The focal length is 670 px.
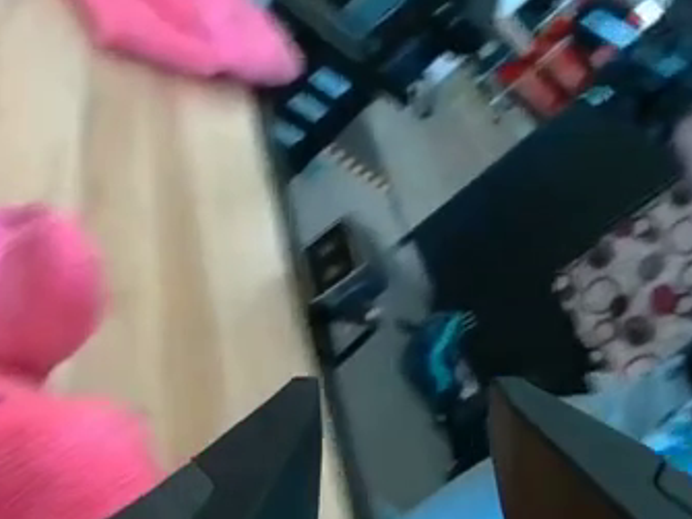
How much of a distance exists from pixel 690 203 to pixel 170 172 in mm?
2216

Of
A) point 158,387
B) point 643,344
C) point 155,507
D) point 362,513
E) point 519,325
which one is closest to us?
point 155,507

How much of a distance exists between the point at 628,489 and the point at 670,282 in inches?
91.72

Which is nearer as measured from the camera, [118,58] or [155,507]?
[155,507]

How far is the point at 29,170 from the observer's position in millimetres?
308

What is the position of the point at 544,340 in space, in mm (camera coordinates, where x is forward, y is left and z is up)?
(2375, -708, -288)

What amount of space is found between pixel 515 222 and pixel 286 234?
2.347 meters

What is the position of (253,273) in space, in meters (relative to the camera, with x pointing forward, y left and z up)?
(0.386, 0.053, -0.009)

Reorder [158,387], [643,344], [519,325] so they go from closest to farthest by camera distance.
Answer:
1. [158,387]
2. [643,344]
3. [519,325]

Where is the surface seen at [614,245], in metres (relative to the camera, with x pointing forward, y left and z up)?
(2.351, -0.945, 0.050)

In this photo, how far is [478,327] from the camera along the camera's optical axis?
8.464 ft

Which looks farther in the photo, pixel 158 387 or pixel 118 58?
pixel 118 58

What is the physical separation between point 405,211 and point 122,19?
2892mm

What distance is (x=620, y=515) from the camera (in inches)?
2.50

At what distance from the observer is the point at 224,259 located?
37.5 cm

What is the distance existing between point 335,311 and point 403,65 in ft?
1.732

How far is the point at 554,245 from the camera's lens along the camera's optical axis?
99.02 inches

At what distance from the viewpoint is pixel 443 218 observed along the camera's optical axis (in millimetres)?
2942

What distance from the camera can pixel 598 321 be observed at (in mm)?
2275

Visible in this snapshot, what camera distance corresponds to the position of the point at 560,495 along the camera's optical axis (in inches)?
3.02

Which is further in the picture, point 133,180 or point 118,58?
point 118,58

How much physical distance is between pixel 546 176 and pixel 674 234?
1.936 feet

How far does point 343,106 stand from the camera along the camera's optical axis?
0.836 m
